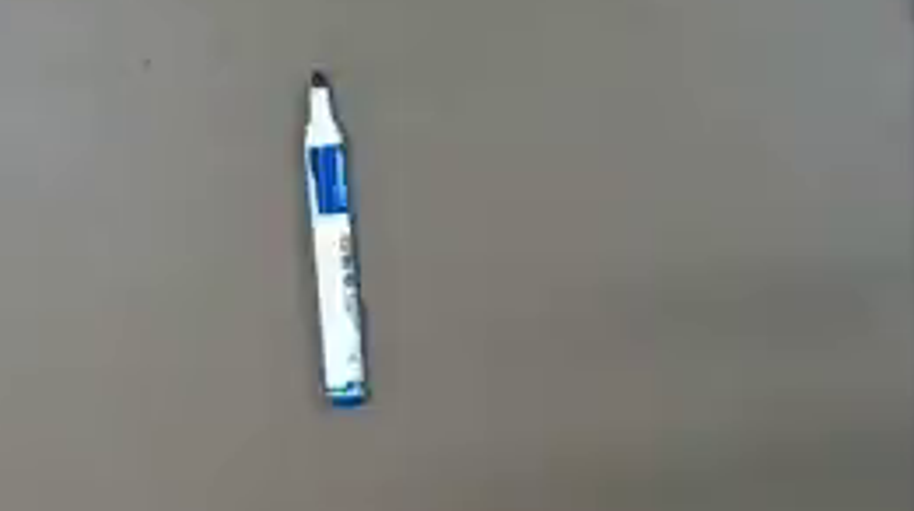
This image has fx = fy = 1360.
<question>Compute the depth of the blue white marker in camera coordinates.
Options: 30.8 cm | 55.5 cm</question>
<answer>55.5 cm</answer>
